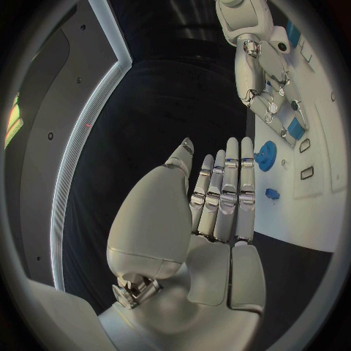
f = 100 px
Between the spot at <192, 109> and the spot at <263, 196>, the one closer to the camera is the spot at <263, 196>.
In this image, the depth of the spot at <171, 115> is roughly 62.4 cm.
The distance from the spot at <192, 109> to the spot at <135, 115> is 42.8 cm.
Looking through the camera, the spot at <120, 165> is about 59.7 cm away.
Relative to the camera, the spot at <188, 88> sits at a depth of 66.1 cm.
Looking through the camera, the spot at <135, 115> is about 67.3 cm away.
